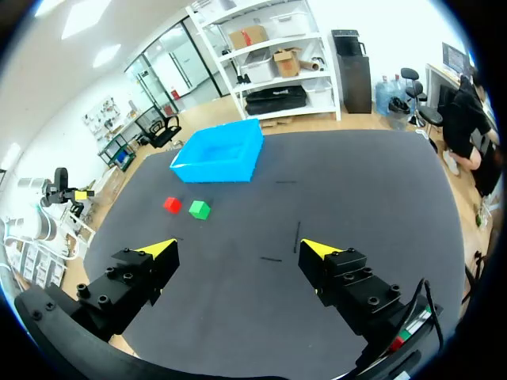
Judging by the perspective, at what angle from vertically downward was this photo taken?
43°.

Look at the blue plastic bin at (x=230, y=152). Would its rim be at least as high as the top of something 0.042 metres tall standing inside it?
Yes.

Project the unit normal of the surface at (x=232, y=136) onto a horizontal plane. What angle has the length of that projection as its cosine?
5°.

